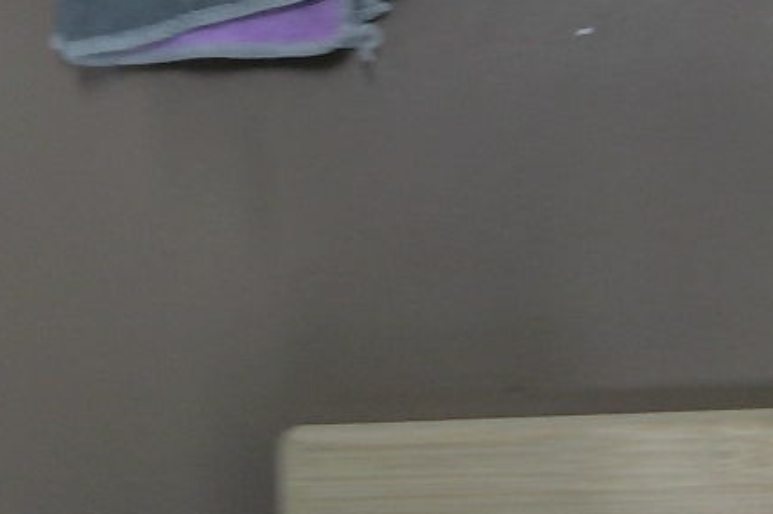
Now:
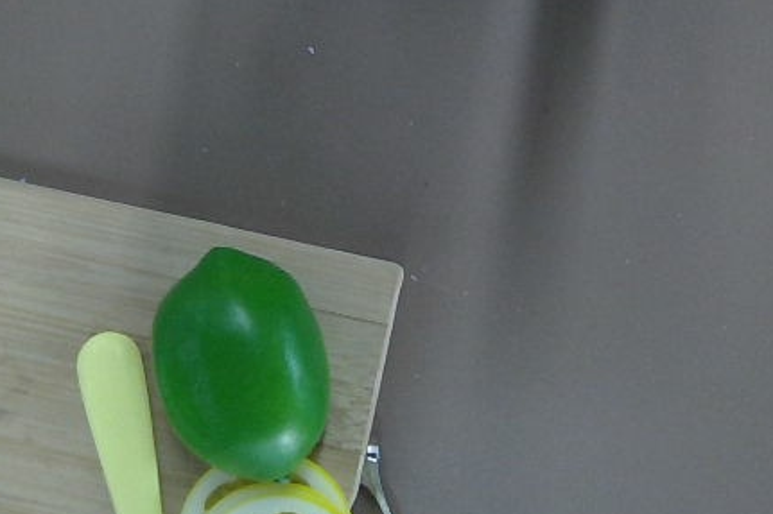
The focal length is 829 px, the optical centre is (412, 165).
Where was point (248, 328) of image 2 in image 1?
out of view
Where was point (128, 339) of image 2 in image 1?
out of view
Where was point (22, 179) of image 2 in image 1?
out of view
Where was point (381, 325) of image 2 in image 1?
out of view
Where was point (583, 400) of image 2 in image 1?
out of view
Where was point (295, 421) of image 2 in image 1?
out of view
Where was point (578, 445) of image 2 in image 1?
out of view
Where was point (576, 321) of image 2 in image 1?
out of view
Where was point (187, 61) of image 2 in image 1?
out of view
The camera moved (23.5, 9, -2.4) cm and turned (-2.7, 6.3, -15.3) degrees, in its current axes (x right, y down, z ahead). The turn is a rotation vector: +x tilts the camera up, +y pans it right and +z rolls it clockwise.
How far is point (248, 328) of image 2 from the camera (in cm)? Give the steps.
In image 1: out of view, so can't triangulate
Estimated depth ≈ 24.6 cm
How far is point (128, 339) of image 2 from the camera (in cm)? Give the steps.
In image 1: out of view, so can't triangulate
Estimated depth ≈ 28.4 cm
